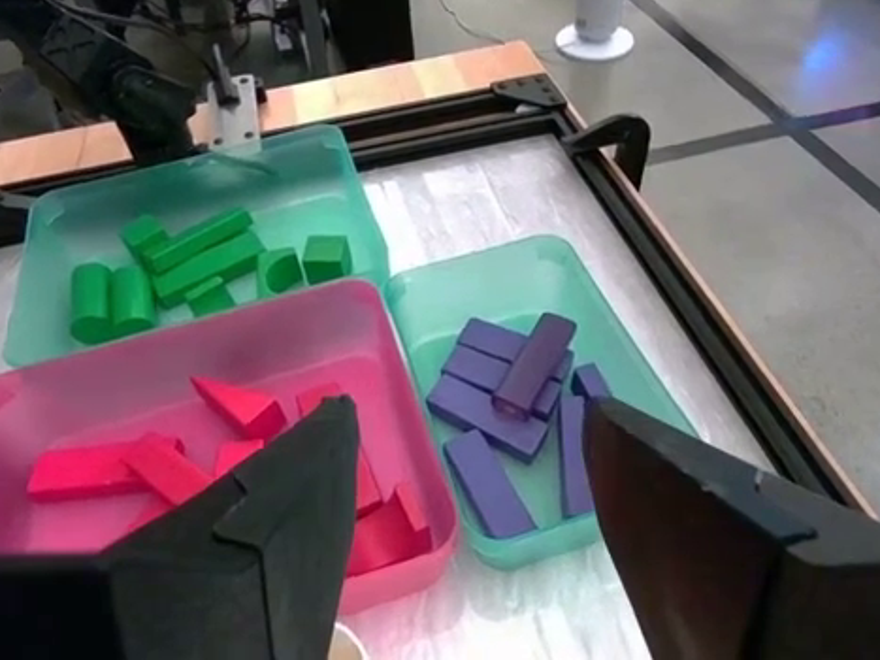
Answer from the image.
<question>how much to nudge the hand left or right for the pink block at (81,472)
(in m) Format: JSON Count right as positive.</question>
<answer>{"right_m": -0.215}</answer>
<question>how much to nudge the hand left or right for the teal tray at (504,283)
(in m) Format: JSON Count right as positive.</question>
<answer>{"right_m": 0.055}</answer>
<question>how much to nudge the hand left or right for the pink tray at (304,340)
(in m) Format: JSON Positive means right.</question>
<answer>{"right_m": -0.082}</answer>
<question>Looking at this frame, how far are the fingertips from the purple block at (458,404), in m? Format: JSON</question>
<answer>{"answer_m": 0.288}</answer>
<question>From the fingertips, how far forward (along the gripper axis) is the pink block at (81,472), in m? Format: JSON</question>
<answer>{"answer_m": 0.225}</answer>
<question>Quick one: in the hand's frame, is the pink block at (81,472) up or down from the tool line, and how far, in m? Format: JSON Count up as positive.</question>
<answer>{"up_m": -0.166}</answer>
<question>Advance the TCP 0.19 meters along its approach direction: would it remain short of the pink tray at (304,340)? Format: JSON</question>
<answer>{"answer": true}</answer>
